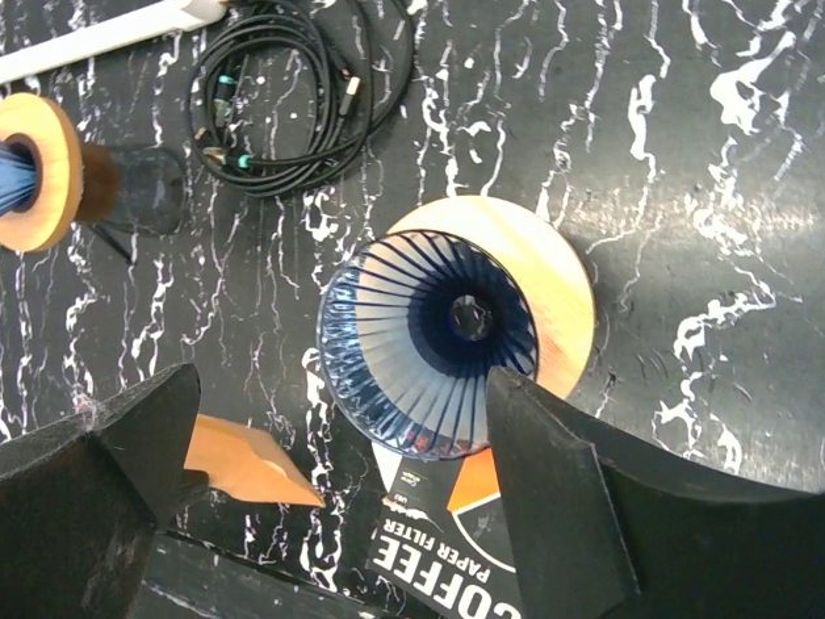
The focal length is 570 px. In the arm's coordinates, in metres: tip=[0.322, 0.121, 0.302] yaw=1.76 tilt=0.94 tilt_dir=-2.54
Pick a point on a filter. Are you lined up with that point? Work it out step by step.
Filter: at (426, 316)
Spot straight below the gripper: (493, 334)
Offset right in the image ≈ -0.035 m
Offset up in the image ≈ 0.009 m
Image right, in the arm's axes = (cos(yaw), sin(yaw)) = (cos(1.76), sin(1.76)) = (-0.188, 0.982)
Image up, in the arm's axes = (-sin(yaw), cos(yaw)) = (-0.982, -0.188)
Move = offset right · image right + offset up · image up = -0.035 · (-0.188, 0.982) + 0.009 · (-0.982, -0.188) = (-0.002, -0.036) m
New position = tip + move = (0.322, 0.121) + (-0.002, -0.036) = (0.320, 0.085) m
Distance to move = √((-0.002)² + (-0.036)²) = 0.036 m
Lined up (within 0.02 m)? 0.036 ≥ 0.02, so no
